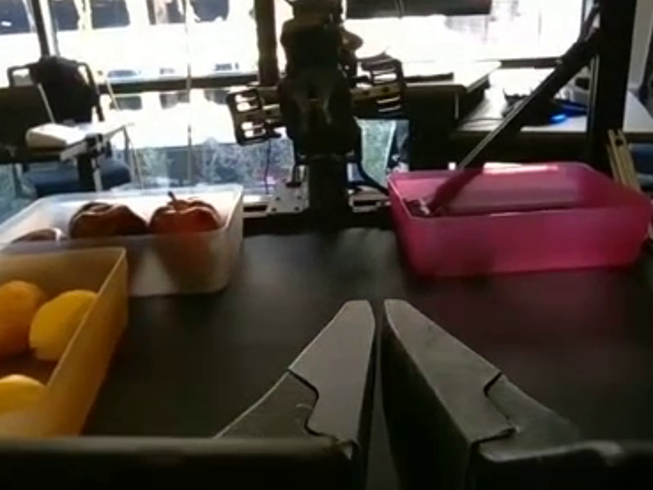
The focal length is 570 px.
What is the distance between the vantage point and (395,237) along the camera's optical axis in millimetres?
725

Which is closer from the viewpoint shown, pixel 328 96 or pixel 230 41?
pixel 328 96

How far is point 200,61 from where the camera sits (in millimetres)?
3335

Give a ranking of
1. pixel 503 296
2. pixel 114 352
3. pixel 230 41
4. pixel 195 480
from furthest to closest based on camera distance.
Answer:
1. pixel 230 41
2. pixel 503 296
3. pixel 114 352
4. pixel 195 480

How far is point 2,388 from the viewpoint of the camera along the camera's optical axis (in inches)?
14.10

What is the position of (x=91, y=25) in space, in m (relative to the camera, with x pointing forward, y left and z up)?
(3.243, 1.357, 1.265)

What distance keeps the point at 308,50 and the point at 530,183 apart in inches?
13.64

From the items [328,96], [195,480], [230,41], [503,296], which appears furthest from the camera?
[230,41]

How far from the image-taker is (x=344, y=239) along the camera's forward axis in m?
0.728

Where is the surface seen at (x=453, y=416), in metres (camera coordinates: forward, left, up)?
(0.067, -0.015, -0.020)

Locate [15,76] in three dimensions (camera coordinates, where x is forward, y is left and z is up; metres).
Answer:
(2.993, 1.654, 0.892)

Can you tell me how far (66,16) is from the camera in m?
3.228

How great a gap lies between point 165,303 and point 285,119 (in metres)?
0.258

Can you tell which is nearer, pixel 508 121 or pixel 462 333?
pixel 462 333

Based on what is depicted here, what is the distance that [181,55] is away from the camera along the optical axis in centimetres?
331.4

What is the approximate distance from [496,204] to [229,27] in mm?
2905

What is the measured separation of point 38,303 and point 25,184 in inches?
124.26

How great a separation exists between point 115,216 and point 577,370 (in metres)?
0.449

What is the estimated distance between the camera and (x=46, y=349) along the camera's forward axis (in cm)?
46.4

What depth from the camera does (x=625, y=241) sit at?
59.1 centimetres

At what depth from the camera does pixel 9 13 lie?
319.5cm

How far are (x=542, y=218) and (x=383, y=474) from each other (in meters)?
0.330

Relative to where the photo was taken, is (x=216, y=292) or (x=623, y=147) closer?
(x=216, y=292)
